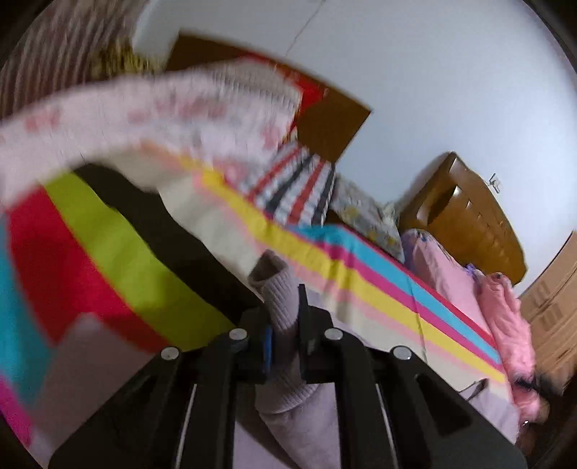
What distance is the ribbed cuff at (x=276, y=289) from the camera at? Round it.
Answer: 10 cm
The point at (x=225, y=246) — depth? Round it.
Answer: 20 cm
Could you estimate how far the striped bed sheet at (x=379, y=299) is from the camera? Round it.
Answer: 28 cm
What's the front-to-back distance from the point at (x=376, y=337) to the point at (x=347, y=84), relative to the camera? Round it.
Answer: 88 cm
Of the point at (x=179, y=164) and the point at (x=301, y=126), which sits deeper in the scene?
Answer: the point at (x=301, y=126)
